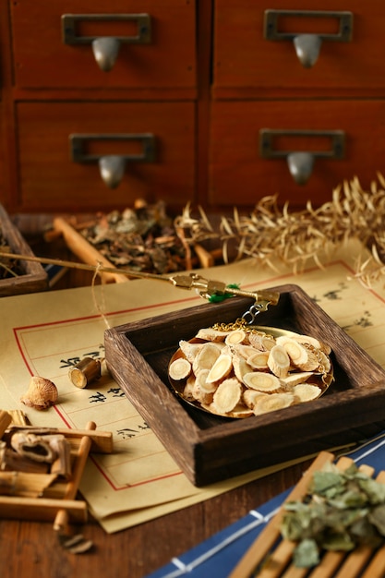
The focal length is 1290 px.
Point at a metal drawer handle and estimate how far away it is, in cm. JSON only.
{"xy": [106, 42], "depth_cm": 99.4}
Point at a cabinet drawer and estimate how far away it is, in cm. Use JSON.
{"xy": [84, 177], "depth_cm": 107.1}
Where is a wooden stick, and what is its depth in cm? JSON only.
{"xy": [75, 479], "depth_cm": 77.6}
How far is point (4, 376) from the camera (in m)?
0.88
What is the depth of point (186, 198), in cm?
109.1
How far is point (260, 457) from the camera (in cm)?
79.7
